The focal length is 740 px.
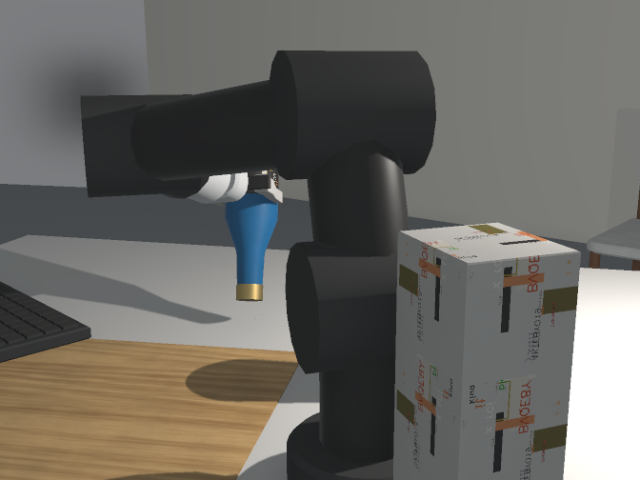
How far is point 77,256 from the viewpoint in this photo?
3.756ft

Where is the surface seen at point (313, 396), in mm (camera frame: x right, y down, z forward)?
(-5, 139, 661)

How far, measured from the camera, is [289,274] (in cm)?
50.6

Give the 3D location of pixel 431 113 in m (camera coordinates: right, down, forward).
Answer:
(0.072, -0.082, 0.478)

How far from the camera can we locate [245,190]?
765 millimetres

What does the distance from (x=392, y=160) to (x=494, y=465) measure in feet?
0.654

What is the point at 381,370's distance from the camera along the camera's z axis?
471mm

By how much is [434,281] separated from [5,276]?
82.3 centimetres

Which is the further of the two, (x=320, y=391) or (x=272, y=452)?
(x=272, y=452)

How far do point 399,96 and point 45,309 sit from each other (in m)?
0.545

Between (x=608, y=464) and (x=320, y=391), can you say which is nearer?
(x=320, y=391)

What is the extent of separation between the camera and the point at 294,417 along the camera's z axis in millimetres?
623

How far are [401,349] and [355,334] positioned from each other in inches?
1.29

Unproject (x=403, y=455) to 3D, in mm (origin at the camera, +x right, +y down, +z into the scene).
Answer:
(50, 128, 440)

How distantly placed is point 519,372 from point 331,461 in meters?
0.164

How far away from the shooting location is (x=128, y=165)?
0.605 metres

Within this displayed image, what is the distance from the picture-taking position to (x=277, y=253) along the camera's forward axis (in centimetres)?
115.5

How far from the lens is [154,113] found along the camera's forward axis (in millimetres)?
589

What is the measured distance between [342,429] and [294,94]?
21.7 cm

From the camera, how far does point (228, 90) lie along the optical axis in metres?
0.551
